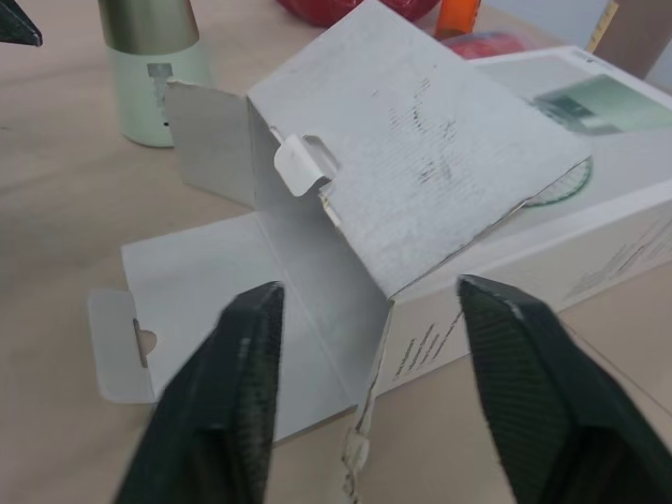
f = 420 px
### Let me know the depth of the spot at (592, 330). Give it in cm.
24.0

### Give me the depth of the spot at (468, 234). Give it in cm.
12.9

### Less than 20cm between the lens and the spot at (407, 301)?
Yes

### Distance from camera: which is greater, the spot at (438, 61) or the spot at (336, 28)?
spot at (336, 28)

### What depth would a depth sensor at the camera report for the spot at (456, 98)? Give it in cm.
16.0

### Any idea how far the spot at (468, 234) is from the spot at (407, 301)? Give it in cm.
2.9

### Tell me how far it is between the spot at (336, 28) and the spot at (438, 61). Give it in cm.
6.8

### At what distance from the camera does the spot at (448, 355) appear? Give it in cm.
20.7

